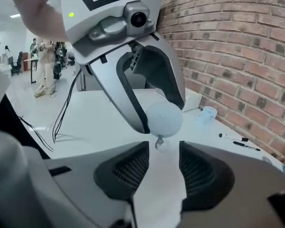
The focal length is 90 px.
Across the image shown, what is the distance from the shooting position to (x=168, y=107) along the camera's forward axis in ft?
0.404

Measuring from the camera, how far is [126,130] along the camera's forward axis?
28.9 centimetres

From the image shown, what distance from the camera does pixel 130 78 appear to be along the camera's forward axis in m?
0.731

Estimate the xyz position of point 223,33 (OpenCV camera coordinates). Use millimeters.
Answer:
(363, -366, 220)

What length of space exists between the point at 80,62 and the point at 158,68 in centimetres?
10.8

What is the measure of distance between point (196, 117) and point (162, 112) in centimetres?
31.4

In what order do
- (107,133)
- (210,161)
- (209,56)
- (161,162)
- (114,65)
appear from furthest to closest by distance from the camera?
(209,56), (107,133), (161,162), (114,65), (210,161)

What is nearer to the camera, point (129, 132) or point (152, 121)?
point (152, 121)

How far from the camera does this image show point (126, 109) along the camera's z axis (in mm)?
113

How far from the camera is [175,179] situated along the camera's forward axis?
174mm

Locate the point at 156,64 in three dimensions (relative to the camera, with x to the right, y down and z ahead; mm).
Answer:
(19, -74, 124)

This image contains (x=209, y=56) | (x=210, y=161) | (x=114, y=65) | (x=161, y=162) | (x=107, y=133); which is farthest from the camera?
(x=209, y=56)

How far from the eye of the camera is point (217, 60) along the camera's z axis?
0.988 feet

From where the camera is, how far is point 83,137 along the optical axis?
24.7 cm

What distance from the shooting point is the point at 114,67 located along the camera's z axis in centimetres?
10.6

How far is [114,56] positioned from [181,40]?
59.1cm

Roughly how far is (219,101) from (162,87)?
0.397m

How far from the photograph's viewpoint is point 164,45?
0.108m

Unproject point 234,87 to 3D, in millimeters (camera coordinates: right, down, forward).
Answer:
(396, -100, 266)

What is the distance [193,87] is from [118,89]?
49.3 centimetres

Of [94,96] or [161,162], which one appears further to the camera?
[94,96]

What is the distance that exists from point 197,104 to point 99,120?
0.458 metres

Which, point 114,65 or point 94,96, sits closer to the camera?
point 114,65
